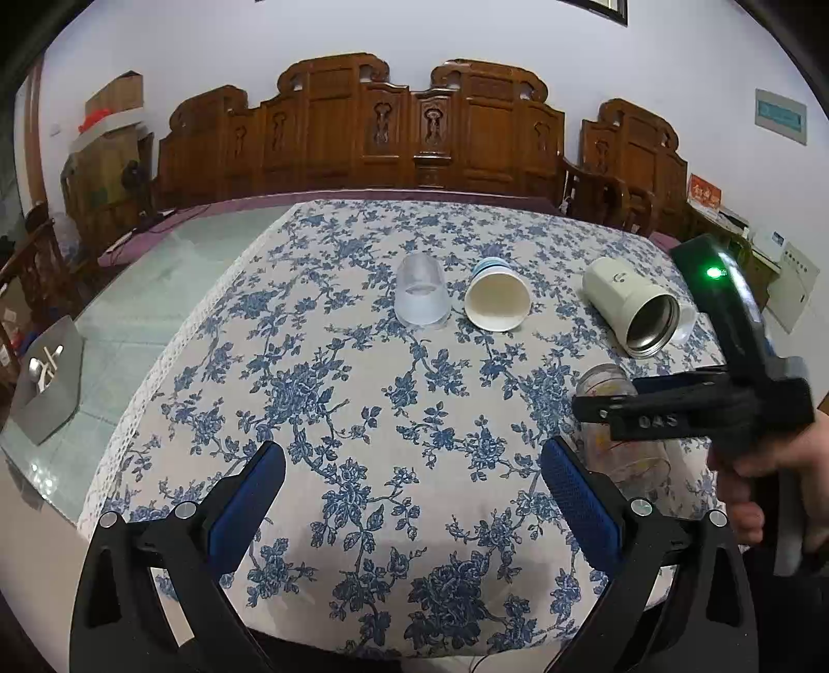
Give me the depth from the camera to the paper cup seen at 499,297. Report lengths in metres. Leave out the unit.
0.332

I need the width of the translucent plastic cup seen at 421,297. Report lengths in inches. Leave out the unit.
2.1

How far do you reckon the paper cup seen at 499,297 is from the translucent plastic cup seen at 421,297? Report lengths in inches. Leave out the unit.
3.3

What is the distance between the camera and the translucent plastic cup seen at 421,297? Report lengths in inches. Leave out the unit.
13.0

